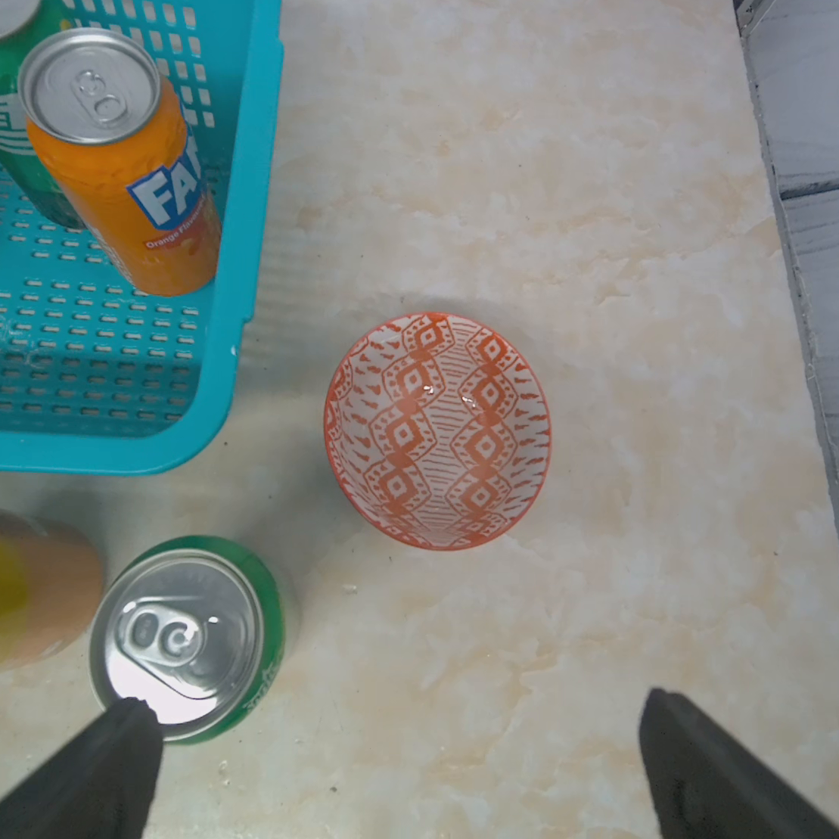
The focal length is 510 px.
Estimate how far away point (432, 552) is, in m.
0.29
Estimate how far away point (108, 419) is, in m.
0.28
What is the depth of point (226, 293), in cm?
20.3
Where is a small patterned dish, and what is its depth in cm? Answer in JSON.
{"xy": [436, 430], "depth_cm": 29.8}
